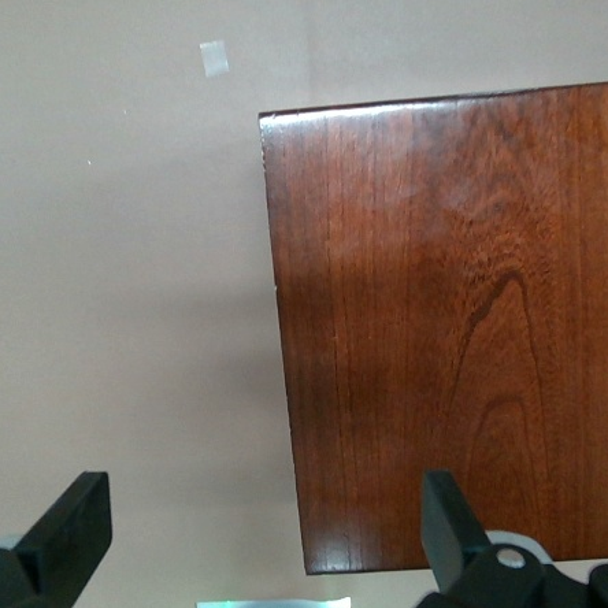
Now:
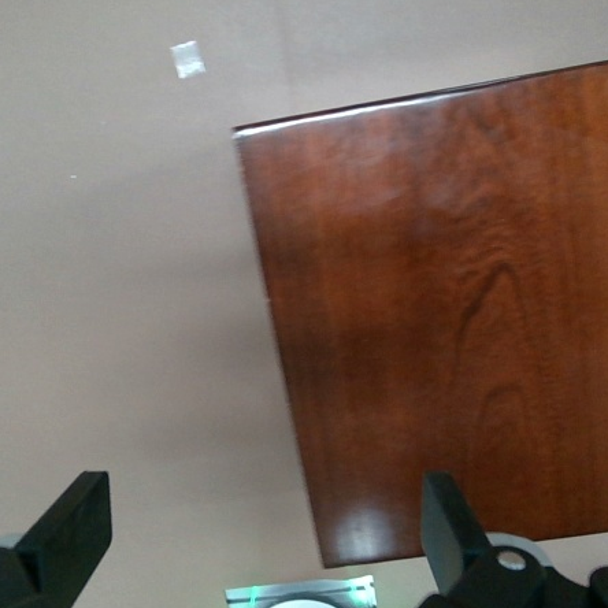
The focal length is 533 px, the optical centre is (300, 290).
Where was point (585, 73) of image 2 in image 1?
[605, 89]
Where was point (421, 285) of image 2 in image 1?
[430, 286]
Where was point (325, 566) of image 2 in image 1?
[307, 574]
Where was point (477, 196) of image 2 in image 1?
[492, 201]
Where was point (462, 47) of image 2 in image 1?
[482, 70]
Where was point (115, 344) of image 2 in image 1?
[113, 334]
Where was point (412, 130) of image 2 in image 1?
[434, 131]
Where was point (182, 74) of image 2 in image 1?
[208, 72]
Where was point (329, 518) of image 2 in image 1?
[317, 521]
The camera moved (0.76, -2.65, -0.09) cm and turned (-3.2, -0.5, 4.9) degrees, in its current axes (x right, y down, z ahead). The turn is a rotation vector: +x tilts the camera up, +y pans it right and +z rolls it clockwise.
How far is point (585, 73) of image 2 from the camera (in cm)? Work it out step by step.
In image 1: (605, 89)
Lens distortion: small
Without the rotation = (605, 89) rotated by (3.2, 0.5, -4.9) degrees = (599, 27)
Disparity in y = 27 - 73 = -46 px
Pixels from centre = 27 - 290 = -263 px
Depth = (focal length · move down - pixels from centre · move ahead) / disparity = (533 · (-2.65) - (-263) · (-0.09)) / (-46) = (-1412.45 - 23.67) / (-46) = -1436.12 / (-46) = 31.2 cm
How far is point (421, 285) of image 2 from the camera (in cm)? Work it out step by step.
In image 1: (430, 286)
Lens distortion: small
Without the rotation = (430, 286) rotated by (3.2, 0.5, -4.9) degrees = (433, 245)
Disparity in y = 245 - 285 = -40 px
Pixels from centre = 245 - 290 = -45 px
Depth = (focal length · move down - pixels from centre · move ahead) / disparity = (533 · (-2.65) - (-45) · (-0.09)) / (-40) = (-1412.45 - 4.05) / (-40) = -1416.5 / (-40) = 35.4 cm
